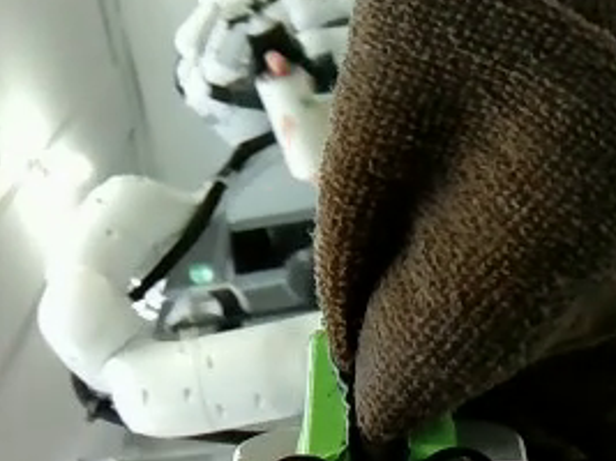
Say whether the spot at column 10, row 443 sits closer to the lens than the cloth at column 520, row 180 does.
no
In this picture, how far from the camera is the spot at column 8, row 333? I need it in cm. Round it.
336
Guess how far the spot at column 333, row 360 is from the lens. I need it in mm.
125
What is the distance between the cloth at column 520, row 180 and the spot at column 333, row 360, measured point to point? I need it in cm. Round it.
4
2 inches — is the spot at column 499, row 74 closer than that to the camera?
no
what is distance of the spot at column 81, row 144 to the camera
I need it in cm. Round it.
459
